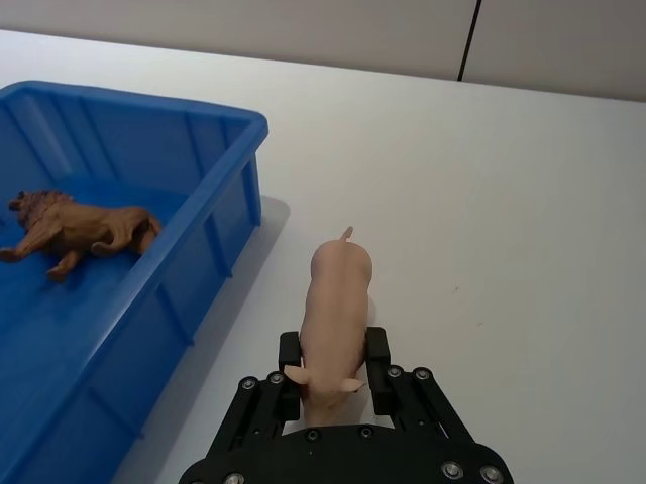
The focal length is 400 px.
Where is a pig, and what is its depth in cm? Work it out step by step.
Pixel: (337, 292)
Opposite edges: (301, 324), (365, 329)
Span in the image = sqrt((365 - 301)^2 + (329 - 324)^2) = 64 px
Actual span ≈ 2.7 cm
Depth = focal length * actual span / span in the image = 400 * 2.7 / 64 = 16.9 cm
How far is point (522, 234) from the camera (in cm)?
26.9
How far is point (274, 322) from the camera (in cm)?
21.8
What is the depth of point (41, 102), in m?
0.26
